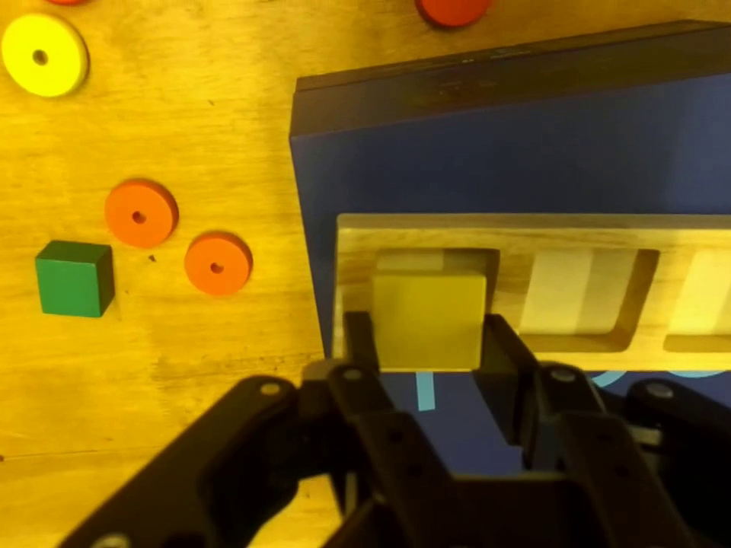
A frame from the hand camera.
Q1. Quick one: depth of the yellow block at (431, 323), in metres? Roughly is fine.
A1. 0.16

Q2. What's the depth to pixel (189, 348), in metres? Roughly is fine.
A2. 0.34

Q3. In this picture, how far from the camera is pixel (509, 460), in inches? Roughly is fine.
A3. 9

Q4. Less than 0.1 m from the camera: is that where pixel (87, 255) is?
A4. no

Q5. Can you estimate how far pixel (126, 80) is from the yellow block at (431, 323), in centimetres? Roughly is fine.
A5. 20

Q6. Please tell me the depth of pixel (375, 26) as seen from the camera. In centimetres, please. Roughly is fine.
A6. 27

